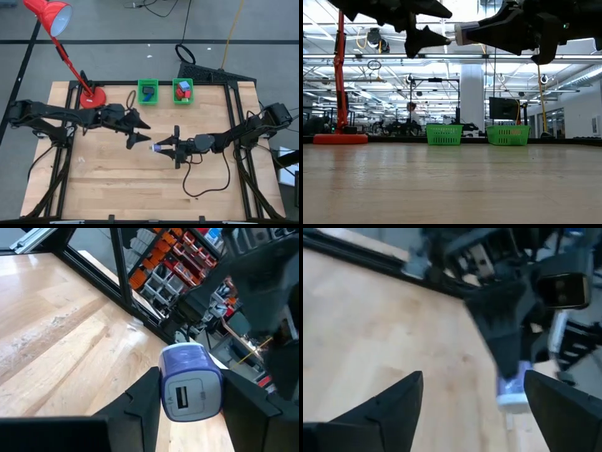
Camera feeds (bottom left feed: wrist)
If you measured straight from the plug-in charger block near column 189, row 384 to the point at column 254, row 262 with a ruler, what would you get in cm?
11.8 centimeters.
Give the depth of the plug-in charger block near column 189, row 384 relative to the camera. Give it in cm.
8.6 centimeters.
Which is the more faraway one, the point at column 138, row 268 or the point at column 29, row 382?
The point at column 138, row 268.
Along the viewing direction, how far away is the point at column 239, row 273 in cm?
15.4 centimeters.
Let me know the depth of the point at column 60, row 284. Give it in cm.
44.5 centimeters.
